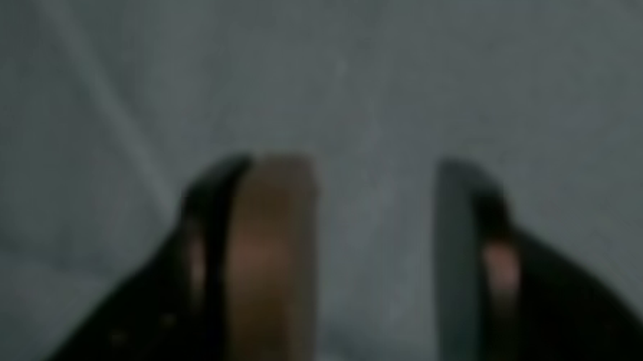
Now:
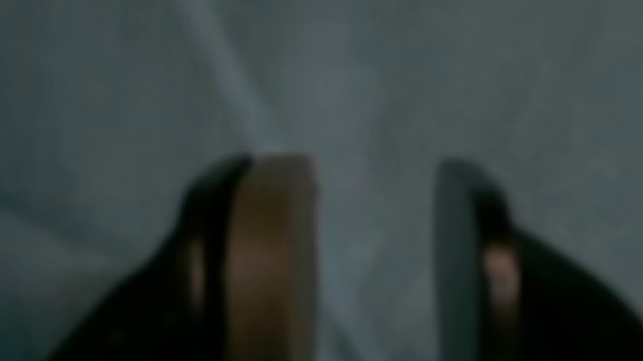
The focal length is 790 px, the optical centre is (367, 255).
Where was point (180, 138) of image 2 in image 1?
[69, 152]
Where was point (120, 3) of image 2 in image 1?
[17, 49]
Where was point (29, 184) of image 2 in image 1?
out of view
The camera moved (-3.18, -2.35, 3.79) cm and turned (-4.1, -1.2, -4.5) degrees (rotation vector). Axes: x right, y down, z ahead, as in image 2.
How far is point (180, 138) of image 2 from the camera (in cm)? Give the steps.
Match in image 1: (69, 152)
Lens distortion: small
Corrected for the turn = (69, 152) rotated by (4.1, 1.2, 4.5) degrees = (95, 72)
Disparity in x = 95 - 180 = -85 px
Pixels from centre = 95 - 367 = -272 px
Depth = (focal length * move right - pixels from centre * move ahead) / disparity = (790 * (-3.18) - (-272) * 3.79) / (-85) = (-2512.2 - (-1030.88)) / (-85) = -1481.32 / (-85) = 17.4 cm
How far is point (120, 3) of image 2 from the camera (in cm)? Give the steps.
Match in image 1: (17, 49)
Lens distortion: small
Corrected for the turn = (17, 49) rotated by (4.1, 1.2, 4.5) degrees = (49, -37)
Disparity in x = 49 - 120 = -71 px
Pixels from centre = 49 - 367 = -318 px
Depth = (focal length * move right - pixels from centre * move ahead) / disparity = (790 * (-3.18) - (-318) * 3.79) / (-71) = (-2512.2 - (-1205.22)) / (-71) = -1306.98 / (-71) = 18.4 cm
